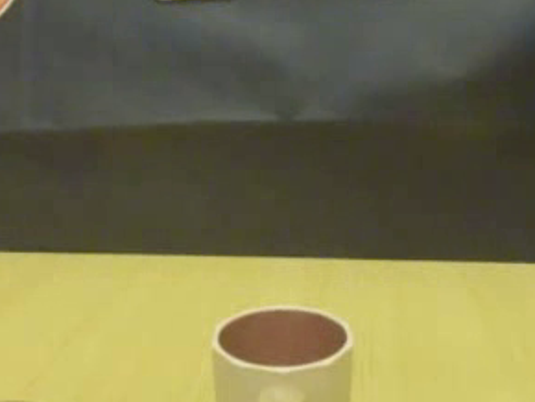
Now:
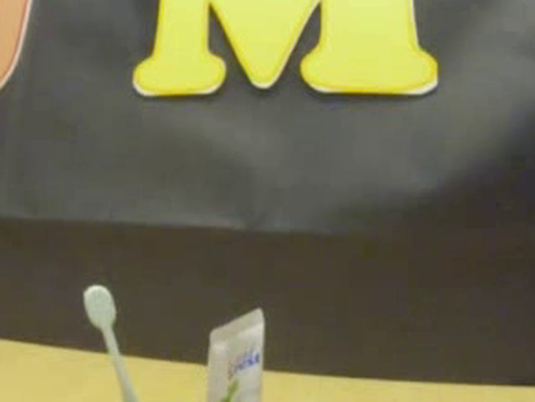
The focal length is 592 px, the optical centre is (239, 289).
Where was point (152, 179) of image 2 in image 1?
[178, 81]
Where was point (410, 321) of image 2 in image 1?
[448, 207]
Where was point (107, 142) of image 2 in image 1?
[127, 48]
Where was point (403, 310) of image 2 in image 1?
[440, 196]
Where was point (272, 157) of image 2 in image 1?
[298, 51]
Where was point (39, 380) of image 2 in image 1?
[89, 289]
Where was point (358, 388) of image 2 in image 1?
[403, 274]
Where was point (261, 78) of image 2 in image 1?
out of view
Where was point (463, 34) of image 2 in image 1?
out of view
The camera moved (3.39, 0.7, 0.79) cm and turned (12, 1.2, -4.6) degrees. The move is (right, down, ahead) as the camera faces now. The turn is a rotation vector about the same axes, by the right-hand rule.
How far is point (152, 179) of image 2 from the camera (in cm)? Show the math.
Match in image 1: (178, 81)
Lens distortion: too large to triangulate
Depth ≈ 65.3 cm
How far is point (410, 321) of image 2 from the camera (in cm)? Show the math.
Match in image 1: (448, 207)
Lens distortion: too large to triangulate
Depth ≈ 61.5 cm
